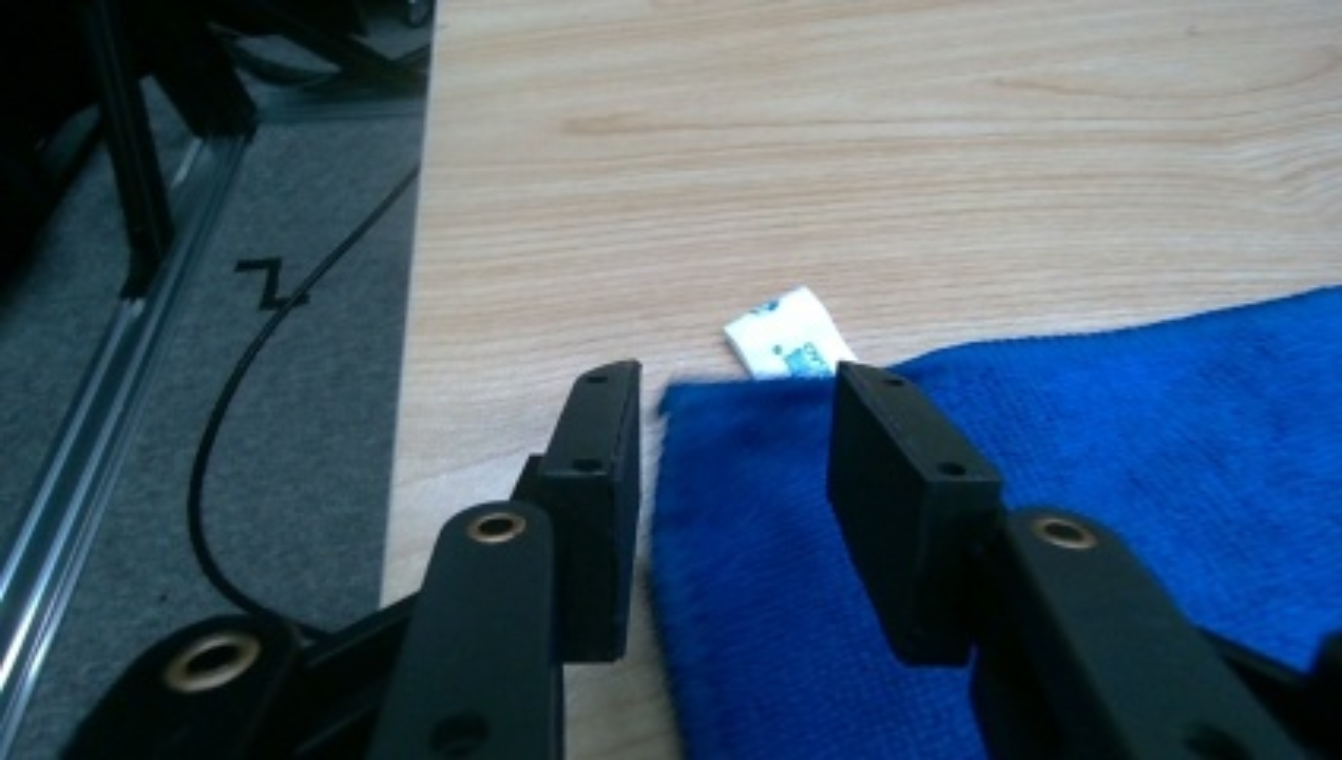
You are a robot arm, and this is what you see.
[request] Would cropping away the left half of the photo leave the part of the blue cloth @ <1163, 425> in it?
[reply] yes
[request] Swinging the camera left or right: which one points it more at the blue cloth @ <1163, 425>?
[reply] right
